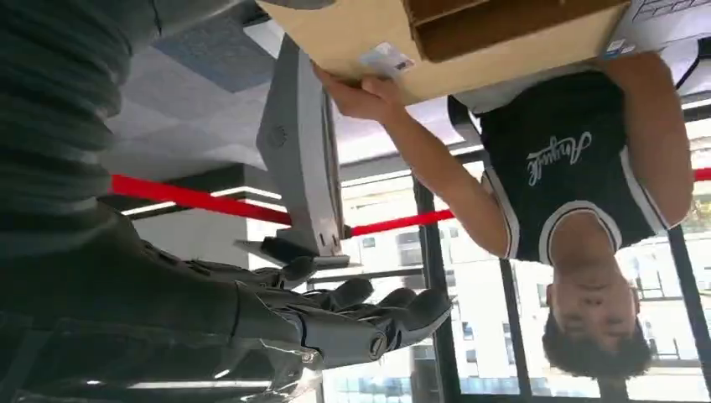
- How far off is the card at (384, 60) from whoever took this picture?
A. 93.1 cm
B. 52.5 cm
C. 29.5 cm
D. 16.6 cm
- B
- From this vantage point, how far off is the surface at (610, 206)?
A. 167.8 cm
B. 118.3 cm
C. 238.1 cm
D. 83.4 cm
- D
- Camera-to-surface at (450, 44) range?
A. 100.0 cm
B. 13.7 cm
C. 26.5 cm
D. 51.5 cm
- C
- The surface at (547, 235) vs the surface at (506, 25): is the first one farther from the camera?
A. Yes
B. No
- A
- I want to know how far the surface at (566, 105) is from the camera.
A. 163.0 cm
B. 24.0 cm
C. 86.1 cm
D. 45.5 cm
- C
